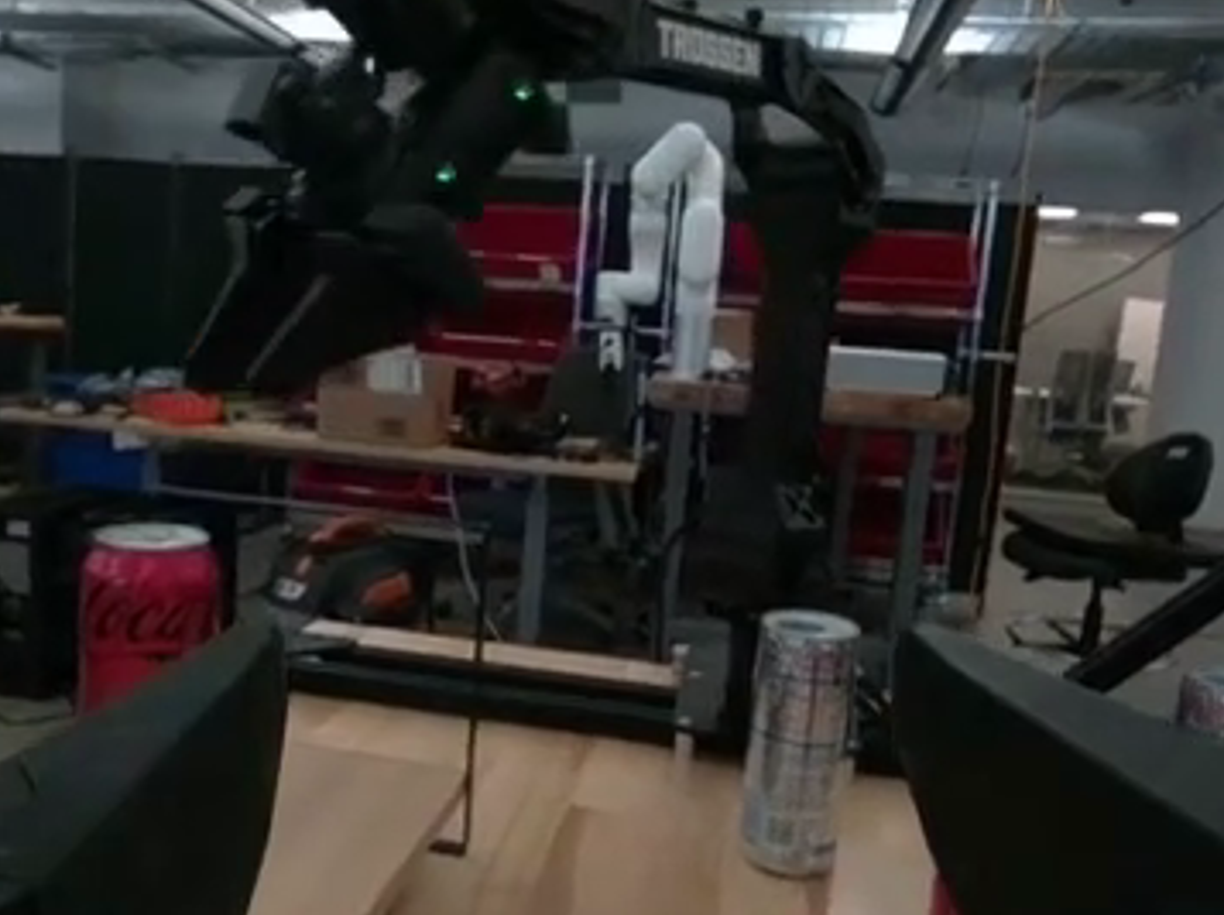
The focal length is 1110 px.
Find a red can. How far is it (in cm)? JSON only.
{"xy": [149, 621], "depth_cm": 52.1}
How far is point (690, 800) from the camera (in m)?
0.688
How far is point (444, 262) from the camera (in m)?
0.456
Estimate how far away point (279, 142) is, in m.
0.484
